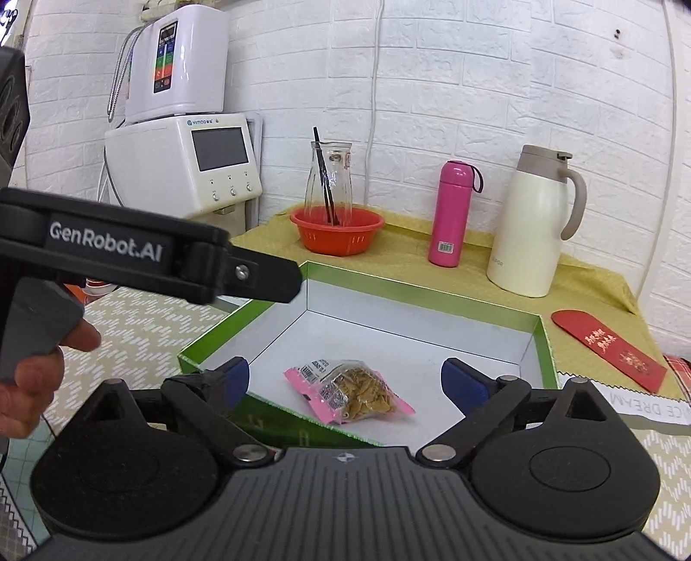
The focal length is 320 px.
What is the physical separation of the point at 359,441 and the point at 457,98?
619 mm

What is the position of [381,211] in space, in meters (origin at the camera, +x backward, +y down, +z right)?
(-0.684, -0.151, 0.076)

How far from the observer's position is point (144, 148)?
611mm

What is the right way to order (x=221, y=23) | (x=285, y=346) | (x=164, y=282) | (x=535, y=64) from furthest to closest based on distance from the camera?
(x=221, y=23) > (x=535, y=64) > (x=285, y=346) > (x=164, y=282)

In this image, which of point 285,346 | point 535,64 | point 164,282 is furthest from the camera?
point 535,64

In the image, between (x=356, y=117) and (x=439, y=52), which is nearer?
(x=439, y=52)

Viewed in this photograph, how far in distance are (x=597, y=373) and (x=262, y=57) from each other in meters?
0.938

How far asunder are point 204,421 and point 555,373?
25.3cm

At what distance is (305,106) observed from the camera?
67.0cm

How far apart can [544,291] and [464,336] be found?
10.94 inches

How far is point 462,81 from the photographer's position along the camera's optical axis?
51.7cm

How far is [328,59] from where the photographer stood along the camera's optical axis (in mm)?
604

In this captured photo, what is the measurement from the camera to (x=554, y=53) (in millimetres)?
407

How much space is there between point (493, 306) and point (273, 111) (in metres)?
0.682

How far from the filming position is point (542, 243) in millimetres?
464

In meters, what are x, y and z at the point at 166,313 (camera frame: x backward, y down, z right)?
(-0.375, 0.042, -0.234)

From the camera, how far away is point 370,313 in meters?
0.372

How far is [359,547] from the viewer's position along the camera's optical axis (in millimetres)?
34

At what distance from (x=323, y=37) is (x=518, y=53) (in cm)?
42.7

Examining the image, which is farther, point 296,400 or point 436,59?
point 436,59

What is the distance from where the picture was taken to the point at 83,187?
0.722 m

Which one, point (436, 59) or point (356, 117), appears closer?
point (436, 59)

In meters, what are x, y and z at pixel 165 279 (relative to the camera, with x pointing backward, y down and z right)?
(-0.071, 0.000, -0.044)
